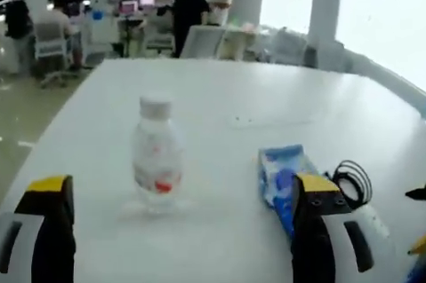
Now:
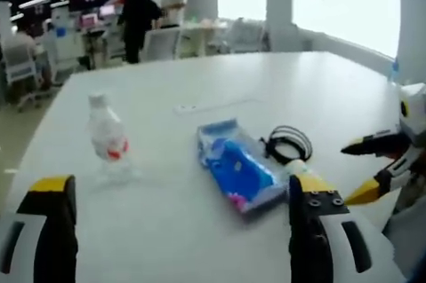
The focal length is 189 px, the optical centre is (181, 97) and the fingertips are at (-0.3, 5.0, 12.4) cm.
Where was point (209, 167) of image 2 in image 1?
[275, 207]
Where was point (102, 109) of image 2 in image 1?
[159, 122]
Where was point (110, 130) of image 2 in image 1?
[158, 147]
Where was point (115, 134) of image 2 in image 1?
[170, 160]
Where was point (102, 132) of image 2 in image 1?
[147, 149]
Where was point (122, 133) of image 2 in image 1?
[179, 162]
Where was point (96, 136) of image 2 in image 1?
[140, 160]
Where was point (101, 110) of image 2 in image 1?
[158, 123]
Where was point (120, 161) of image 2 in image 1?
[170, 193]
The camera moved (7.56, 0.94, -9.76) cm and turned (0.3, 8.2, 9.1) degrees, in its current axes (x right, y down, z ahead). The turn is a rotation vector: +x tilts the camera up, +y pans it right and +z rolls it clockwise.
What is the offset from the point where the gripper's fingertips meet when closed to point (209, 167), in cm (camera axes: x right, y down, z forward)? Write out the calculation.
Same point in image 1: (275, 207)
Lens distortion: too large to triangulate
Depth ≈ 31.3 cm
Right of the camera ≈ 5.0 cm
Down from the camera ≈ 12.2 cm
Offset = (right, down, depth) − fingertips = (5.0, 12.2, 31.3) − (-0.3, 5.0, 12.4) = (5.3, 7.2, 18.9) cm
Between the fingers? no
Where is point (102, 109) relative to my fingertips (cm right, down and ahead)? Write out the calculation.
Same point in image 1: (159, 122)
Lens distortion: too large to triangulate
Depth ≈ 25.9 cm
Right of the camera ≈ -11.4 cm
Down from the camera ≈ 1.7 cm
Offset = (right, down, depth) − fingertips = (-11.4, 1.7, 25.9) − (-0.3, 5.0, 12.4) = (-11.1, -3.3, 13.5) cm
Between the fingers? no
